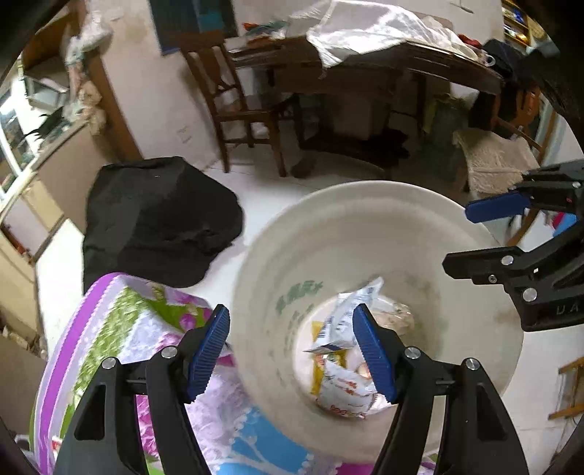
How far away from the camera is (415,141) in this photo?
1.200m

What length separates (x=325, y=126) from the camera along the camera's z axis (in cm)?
109.0

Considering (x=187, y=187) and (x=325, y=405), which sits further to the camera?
(x=187, y=187)

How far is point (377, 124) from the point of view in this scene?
871mm

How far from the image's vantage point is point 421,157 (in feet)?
3.907

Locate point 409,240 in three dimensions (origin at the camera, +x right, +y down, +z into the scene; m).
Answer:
(0.140, -0.009, 0.241)

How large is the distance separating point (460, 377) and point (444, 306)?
227 millimetres

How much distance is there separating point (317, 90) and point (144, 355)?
785mm

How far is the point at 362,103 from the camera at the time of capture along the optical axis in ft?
2.668

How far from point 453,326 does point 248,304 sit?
24.3cm

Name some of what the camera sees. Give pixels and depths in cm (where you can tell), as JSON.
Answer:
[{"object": "white sheet", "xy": [368, 33]}, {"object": "wooden chair", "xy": [237, 105], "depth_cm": 108.6}, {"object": "floral cloth", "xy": [120, 329], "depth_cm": 20.5}, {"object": "white bucket", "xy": [365, 226], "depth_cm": 24.7}]

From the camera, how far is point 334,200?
0.215 m

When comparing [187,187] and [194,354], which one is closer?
[194,354]

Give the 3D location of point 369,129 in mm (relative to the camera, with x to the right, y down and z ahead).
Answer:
(359, -553, 892)

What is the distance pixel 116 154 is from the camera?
0.972 metres

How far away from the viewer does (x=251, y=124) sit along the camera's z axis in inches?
53.68

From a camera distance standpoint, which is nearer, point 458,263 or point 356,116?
point 458,263

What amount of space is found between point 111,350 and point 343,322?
0.301 metres
